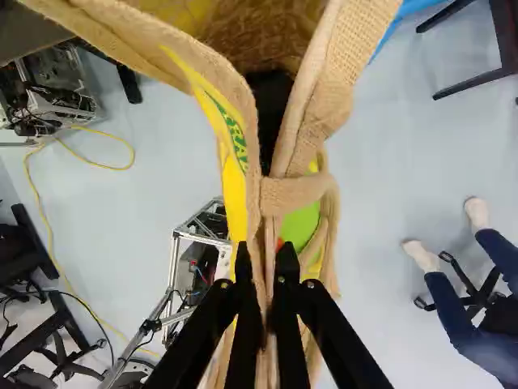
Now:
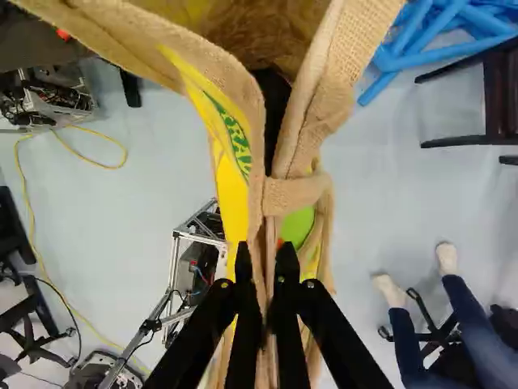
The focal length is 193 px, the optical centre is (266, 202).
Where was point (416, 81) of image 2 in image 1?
[418, 31]
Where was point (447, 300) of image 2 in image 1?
[484, 256]
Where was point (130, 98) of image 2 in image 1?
[130, 94]
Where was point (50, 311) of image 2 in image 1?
[79, 325]
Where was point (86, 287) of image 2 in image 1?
[111, 295]
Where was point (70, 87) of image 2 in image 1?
[71, 91]
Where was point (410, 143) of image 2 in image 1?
[421, 96]
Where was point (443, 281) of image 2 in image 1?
[477, 238]
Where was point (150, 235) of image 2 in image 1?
[168, 232]
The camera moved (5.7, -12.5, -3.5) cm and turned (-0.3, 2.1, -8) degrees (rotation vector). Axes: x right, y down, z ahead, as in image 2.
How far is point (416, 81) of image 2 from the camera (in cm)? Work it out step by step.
Same point in image 1: (418, 31)
Lens distortion: too large to triangulate
Depth by eye ≈ 102.3 cm
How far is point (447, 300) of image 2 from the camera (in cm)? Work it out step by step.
Same point in image 1: (484, 256)
Lens distortion: too large to triangulate
Depth by eye ≈ 135.4 cm
